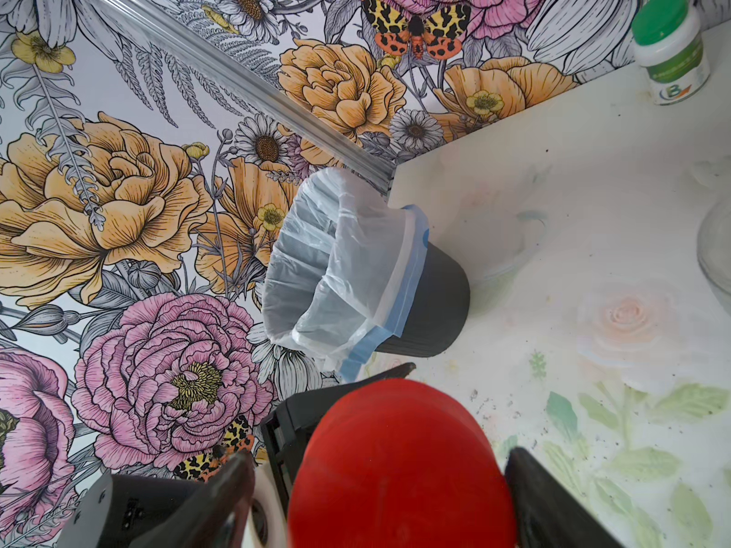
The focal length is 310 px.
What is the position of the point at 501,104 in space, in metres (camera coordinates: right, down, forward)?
(0.241, -0.278, 0.541)

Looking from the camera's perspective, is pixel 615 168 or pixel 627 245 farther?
pixel 615 168

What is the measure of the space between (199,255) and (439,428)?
661 millimetres

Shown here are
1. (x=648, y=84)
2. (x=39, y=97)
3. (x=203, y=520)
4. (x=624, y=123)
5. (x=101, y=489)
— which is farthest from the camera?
(x=39, y=97)

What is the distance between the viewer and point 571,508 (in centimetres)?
6.5

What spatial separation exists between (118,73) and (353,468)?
2.468 feet

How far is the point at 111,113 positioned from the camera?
1.860ft

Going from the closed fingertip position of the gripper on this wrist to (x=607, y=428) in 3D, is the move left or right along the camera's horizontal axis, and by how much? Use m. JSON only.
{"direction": "right", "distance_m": 0.255}

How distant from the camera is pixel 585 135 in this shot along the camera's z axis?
1.393 ft

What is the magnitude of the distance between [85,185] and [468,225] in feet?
2.175

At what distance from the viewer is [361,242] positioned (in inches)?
13.20

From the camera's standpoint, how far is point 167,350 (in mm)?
613

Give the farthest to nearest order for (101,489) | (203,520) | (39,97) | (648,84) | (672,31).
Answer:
(39,97), (648,84), (672,31), (101,489), (203,520)

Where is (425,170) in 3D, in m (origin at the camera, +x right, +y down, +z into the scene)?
(0.138, -0.220, 0.705)

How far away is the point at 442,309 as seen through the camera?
45.3 centimetres

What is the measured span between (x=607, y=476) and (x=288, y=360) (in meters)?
0.614

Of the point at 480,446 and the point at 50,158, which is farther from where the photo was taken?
the point at 50,158

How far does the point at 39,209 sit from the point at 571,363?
0.812 metres

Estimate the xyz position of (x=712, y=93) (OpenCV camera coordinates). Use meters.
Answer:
(0.379, -0.184, 0.325)

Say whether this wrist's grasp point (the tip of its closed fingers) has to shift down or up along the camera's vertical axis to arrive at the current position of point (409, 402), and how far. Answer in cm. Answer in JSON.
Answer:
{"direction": "up", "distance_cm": 1.8}

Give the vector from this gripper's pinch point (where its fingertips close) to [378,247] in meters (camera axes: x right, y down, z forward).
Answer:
(0.010, -0.081, 0.251)

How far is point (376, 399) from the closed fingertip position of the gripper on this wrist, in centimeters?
1.8

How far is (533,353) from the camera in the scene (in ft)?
1.299

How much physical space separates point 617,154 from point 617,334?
0.717ft

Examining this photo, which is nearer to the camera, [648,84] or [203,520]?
[203,520]

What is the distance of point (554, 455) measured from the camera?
0.343m

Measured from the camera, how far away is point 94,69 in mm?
555
